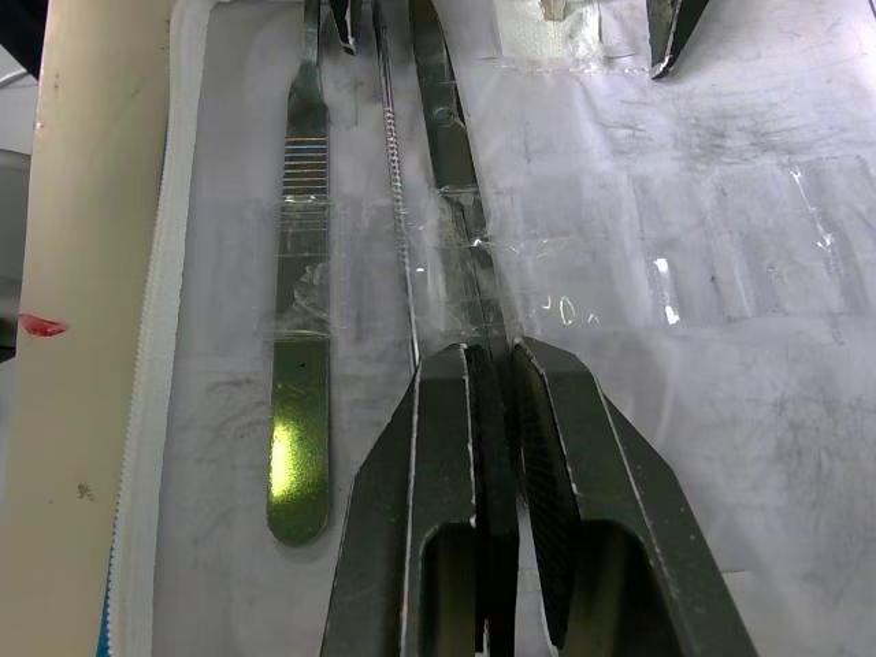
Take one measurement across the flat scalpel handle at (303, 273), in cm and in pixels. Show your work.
Real size ≈ 1.0 cm
Edges: (278, 273), (327, 273)
Apparent size = 327 − 278 = 49 px
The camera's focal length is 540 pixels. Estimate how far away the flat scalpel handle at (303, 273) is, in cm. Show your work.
Distance from the camera = focal length × real size / apparent size = 540 × 1.0 / 49 = 11.0 cm
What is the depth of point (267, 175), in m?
0.117
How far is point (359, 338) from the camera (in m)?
0.107
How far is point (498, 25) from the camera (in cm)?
12.9
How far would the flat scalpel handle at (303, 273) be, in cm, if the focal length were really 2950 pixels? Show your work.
Distance from the camera = focal length × real size / apparent size = 2950 × 1.0 / 49 = 60.2 cm
